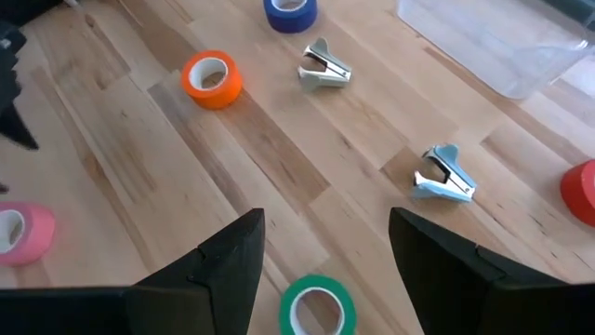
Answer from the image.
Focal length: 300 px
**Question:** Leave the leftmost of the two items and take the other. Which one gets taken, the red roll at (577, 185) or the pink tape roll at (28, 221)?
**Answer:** the red roll

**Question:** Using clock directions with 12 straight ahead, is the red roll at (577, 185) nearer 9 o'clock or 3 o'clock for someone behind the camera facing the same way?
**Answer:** 3 o'clock

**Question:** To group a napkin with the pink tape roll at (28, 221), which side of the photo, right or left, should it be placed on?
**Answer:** left

